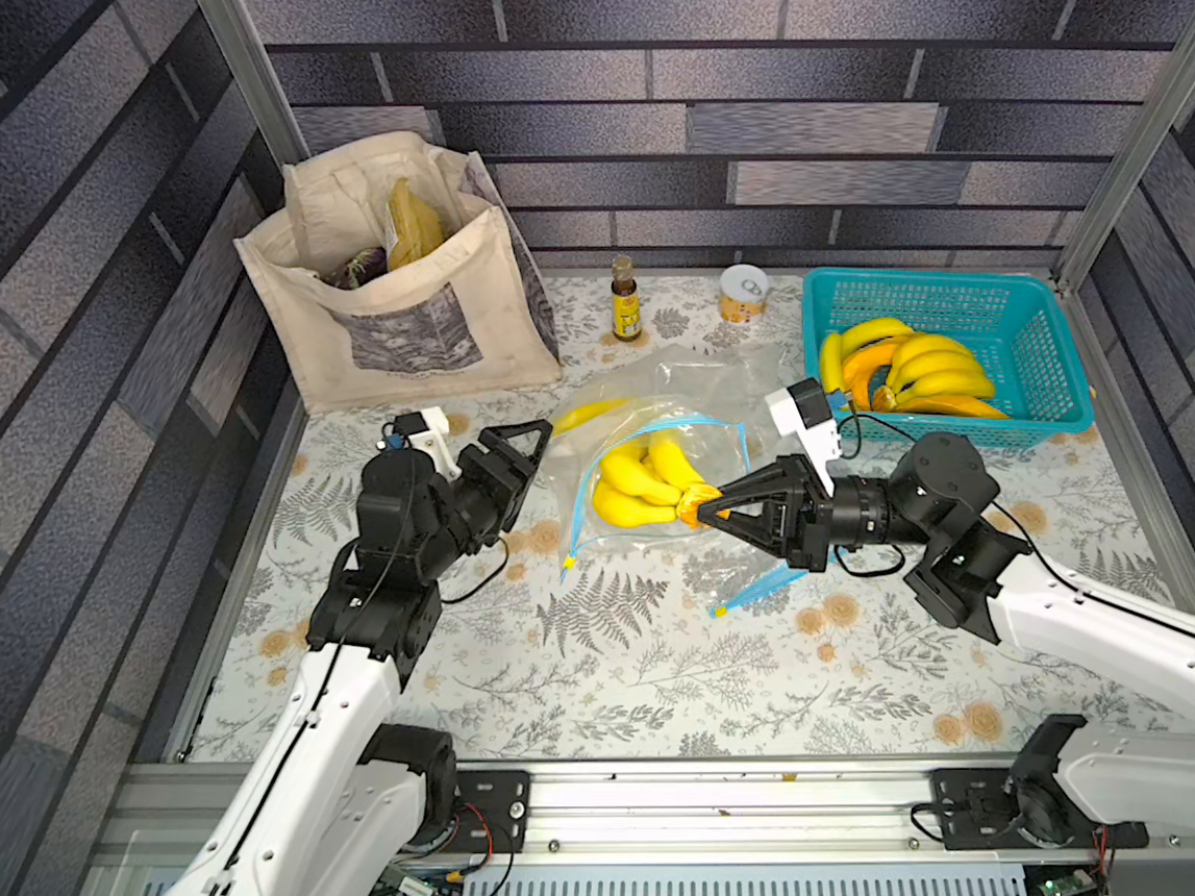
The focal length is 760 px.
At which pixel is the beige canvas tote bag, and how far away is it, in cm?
(392, 270), 85.1 cm
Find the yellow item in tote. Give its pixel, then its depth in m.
(420, 226), 0.969 m
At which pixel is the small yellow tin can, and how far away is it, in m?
(742, 287), 1.137 m
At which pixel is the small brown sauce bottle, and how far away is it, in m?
(626, 291), 1.075 m
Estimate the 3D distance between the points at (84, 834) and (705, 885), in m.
0.593
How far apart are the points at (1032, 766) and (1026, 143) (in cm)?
81.1
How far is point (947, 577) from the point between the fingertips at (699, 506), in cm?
20.6
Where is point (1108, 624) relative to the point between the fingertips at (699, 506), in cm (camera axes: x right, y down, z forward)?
27.6, 5.4, -12.5
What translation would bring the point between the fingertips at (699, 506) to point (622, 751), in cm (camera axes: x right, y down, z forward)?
-7.5, 29.1, 15.3
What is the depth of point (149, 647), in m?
0.807
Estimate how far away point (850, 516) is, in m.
0.625
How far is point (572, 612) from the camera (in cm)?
88.8
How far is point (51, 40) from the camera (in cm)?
67.0
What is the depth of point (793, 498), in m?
0.617
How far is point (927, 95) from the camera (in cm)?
104.2
